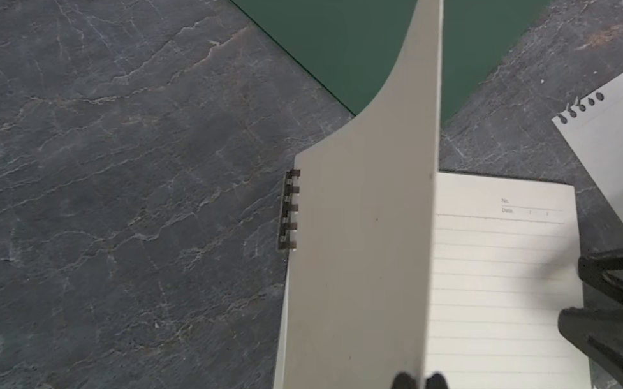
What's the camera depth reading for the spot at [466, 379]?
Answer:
23.9 cm
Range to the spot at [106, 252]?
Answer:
26.8 cm
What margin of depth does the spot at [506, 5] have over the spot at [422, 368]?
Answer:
21.1 cm
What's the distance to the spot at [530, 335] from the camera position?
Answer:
24.2 cm
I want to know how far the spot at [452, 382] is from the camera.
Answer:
23.9 cm
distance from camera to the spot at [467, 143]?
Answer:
27.2 cm
